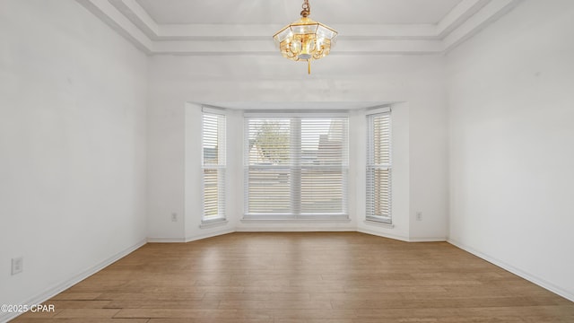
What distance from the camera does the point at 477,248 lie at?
11.8 feet

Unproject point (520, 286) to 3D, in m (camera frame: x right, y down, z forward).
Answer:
(2.26, 1.21, 2.72)

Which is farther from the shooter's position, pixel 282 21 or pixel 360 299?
pixel 282 21

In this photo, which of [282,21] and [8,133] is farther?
[282,21]

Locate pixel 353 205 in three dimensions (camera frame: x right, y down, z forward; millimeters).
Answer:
(1155, 752, 4859)

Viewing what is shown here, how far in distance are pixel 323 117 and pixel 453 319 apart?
341 centimetres

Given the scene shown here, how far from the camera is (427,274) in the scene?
2990 millimetres

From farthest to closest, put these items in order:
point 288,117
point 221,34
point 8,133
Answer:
point 288,117 > point 221,34 > point 8,133

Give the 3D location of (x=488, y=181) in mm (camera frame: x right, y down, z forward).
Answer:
(2435, 244, 3400)

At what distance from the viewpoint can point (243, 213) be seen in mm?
4855

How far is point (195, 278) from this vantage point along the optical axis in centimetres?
290

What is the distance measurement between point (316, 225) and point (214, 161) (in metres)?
2.02

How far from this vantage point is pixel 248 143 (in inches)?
192

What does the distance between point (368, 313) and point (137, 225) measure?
10.8ft

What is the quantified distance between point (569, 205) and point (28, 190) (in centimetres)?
460

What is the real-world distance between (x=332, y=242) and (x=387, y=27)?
320 cm

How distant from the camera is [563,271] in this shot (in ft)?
8.27

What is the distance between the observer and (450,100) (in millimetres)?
4156

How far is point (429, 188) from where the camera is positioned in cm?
423

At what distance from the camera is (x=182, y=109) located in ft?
13.9

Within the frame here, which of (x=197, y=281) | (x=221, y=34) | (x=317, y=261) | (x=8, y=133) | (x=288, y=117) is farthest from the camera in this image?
(x=288, y=117)

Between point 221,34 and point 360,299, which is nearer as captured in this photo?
point 360,299

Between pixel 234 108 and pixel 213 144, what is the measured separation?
0.70 metres
